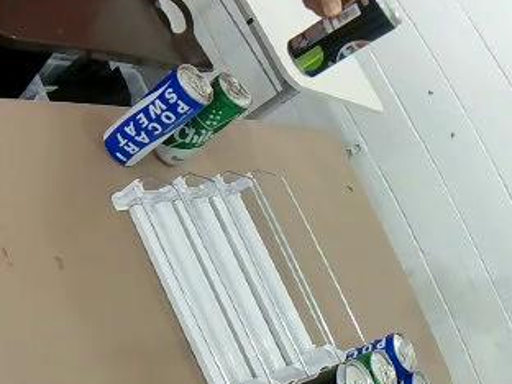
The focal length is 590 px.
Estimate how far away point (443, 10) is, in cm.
188.9
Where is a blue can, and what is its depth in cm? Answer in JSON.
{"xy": [182, 92], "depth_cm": 59.9}
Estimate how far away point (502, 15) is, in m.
1.769
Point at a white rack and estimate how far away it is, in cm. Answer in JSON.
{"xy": [253, 340], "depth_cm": 70.1}
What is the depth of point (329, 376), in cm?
56.2
